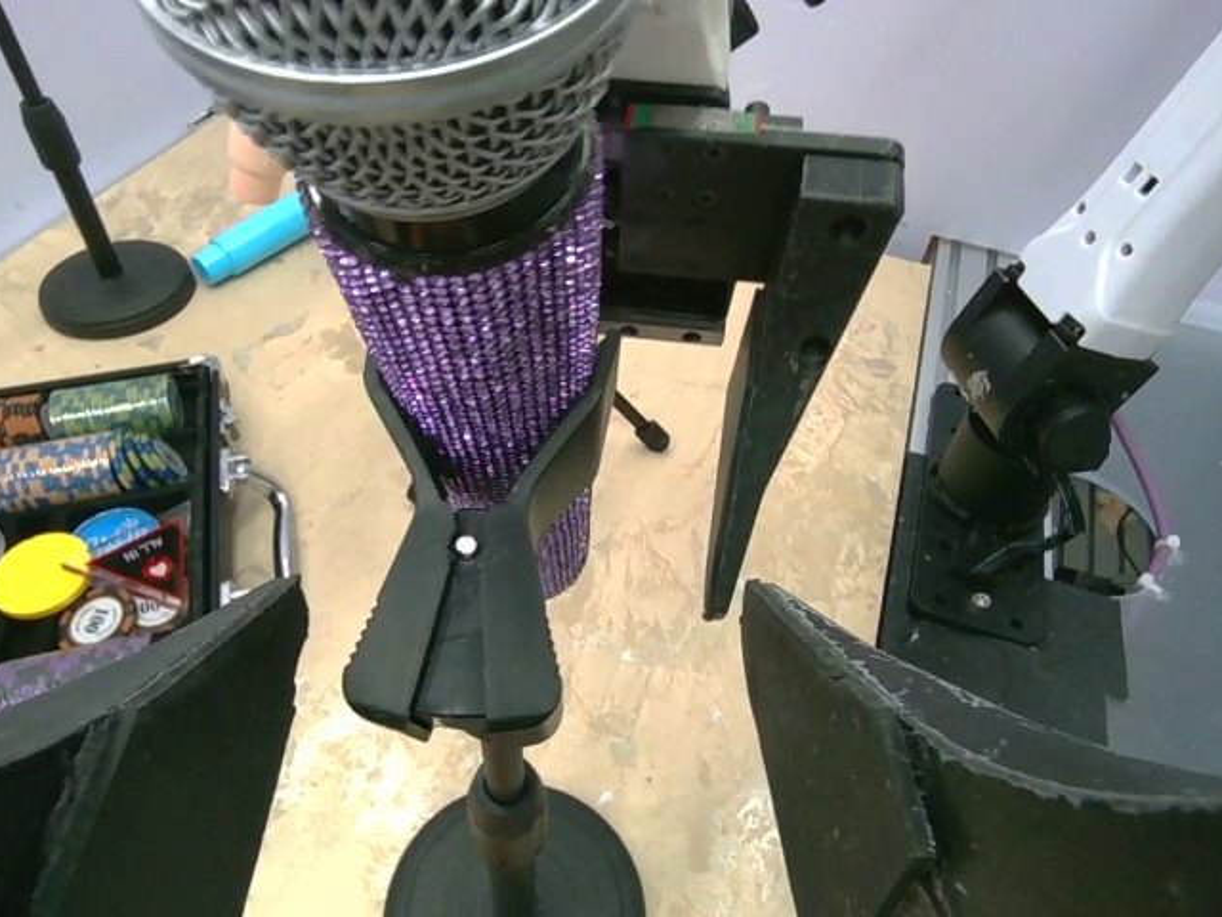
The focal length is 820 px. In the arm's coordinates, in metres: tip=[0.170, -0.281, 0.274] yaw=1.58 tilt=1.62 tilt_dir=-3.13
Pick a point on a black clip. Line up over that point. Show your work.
Black clip: at (455, 667)
Where the gripper would land: (522, 600)
Offset right in the image ≈ -0.010 m
Offset up in the image ≈ -0.017 m
Image right, in the arm's axes = (cos(yaw), sin(yaw)) = (cos(1.58), sin(1.58)) = (-0.009, 1.000)
Image up, in the arm's axes = (-sin(yaw), cos(yaw)) = (-1.000, -0.009)
Move = offset right · image right + offset up · image up = -0.010 · (-0.009, 1.000) + (-0.017) · (-1.000, -0.009) = (0.017, -0.010) m
New position = tip + move = (0.170, -0.281) + (0.017, -0.010) = (0.187, -0.291) m
Length of the move = √(0.017² + (-0.010)²) = 0.01972 m
Lined up to begin with (within 0.02 m)? 0.01972 < 0.02, so yes
